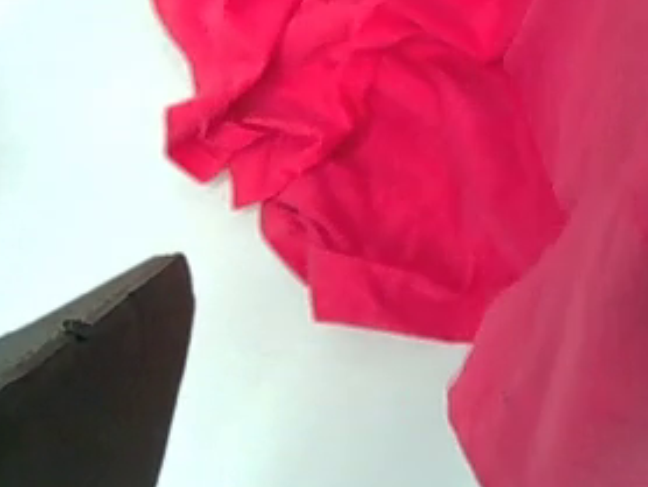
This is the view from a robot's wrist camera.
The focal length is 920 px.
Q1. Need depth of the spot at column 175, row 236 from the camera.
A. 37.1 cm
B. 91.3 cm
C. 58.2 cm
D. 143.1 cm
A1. C. 58.2 cm

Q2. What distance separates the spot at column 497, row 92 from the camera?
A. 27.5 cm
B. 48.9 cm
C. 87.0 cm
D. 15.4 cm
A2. B. 48.9 cm

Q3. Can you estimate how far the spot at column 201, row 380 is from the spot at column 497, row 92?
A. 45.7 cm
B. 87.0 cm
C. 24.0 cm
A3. C. 24.0 cm

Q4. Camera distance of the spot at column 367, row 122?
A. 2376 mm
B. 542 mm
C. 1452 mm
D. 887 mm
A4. B. 542 mm

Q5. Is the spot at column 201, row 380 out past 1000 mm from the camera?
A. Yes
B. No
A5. B. No

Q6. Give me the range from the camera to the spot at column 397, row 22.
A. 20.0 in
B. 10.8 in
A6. A. 20.0 in

